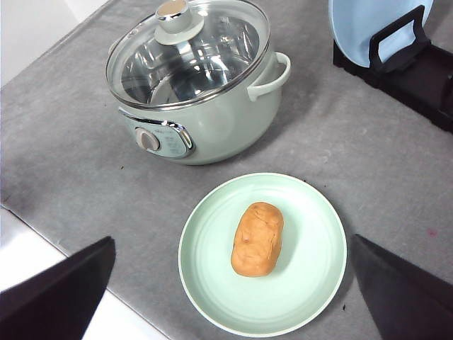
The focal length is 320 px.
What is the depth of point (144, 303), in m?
0.394
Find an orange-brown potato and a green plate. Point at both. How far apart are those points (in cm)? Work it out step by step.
Orange-brown potato: at (257, 246), depth ≈ 34.8 cm
Green plate: at (272, 304), depth ≈ 35.6 cm
Offset across the image ≈ 6.9 cm
Depth offset = 35.6 - 34.8 = 0.8 cm
Distance = √(offset across the image² + depth offset²) = √(6.9² + 0.8²) = 6.9 cm
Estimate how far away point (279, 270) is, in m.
0.376
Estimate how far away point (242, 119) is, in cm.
41.7
